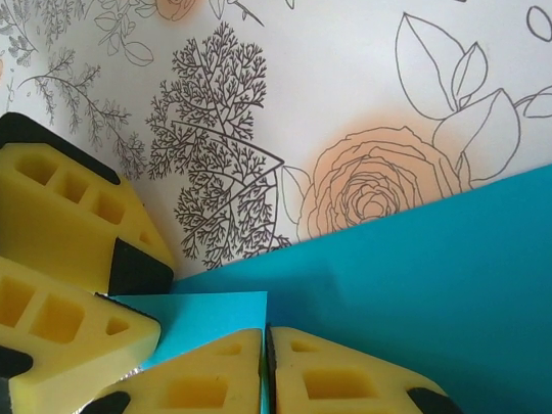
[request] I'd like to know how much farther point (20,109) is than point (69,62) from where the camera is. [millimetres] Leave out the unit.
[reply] 32
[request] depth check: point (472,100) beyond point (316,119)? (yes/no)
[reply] No.
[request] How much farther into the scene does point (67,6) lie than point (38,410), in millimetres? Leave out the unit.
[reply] 95
